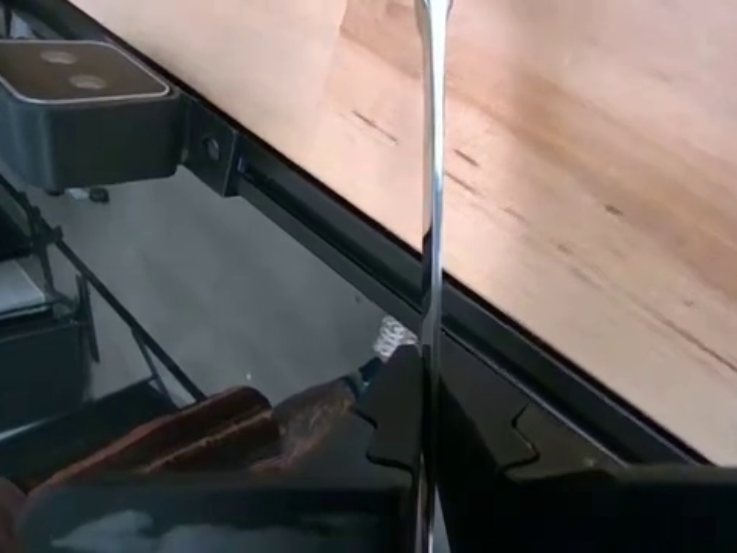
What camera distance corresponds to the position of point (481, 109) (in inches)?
4.28

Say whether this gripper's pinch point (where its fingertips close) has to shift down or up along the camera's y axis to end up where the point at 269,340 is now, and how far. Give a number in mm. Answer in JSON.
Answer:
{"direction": "down", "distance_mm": 178}

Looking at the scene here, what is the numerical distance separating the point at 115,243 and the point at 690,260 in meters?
2.209

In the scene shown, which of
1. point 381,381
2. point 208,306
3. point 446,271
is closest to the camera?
point 381,381

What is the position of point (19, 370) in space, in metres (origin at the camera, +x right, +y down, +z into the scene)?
(-1.620, 0.439, 2.327)

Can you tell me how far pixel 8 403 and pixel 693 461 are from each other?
9.331 feet

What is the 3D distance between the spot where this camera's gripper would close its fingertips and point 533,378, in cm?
2.8

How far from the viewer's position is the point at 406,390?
80 millimetres

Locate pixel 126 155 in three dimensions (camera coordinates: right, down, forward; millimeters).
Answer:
(-73, -36, 151)

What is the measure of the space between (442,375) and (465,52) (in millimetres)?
69

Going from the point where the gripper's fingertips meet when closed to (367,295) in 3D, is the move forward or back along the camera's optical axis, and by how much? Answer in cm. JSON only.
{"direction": "forward", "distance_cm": 3.3}

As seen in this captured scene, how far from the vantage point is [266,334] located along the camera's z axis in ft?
5.074

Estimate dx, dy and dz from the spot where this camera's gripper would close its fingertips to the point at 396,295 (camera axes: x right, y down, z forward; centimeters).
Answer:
(-0.5, -1.3, 2.7)

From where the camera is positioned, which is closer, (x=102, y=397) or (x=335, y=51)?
(x=335, y=51)

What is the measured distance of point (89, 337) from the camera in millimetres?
2407

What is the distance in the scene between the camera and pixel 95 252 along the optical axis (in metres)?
2.145

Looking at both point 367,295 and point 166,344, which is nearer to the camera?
point 367,295

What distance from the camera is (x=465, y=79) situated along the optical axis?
0.109 m

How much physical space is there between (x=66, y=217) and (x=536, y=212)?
2.543m

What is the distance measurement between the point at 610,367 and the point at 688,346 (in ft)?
0.053

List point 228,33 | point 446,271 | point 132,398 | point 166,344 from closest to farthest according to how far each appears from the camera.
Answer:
point 446,271, point 228,33, point 166,344, point 132,398

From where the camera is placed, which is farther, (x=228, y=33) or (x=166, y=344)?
(x=166, y=344)

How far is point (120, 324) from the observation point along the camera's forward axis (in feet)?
7.112

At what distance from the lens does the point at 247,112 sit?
6.04 inches

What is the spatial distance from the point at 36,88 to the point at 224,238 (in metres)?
1.455

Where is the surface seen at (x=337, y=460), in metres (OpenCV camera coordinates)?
(-0.004, 0.022, 0.059)

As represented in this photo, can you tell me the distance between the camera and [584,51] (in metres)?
0.094
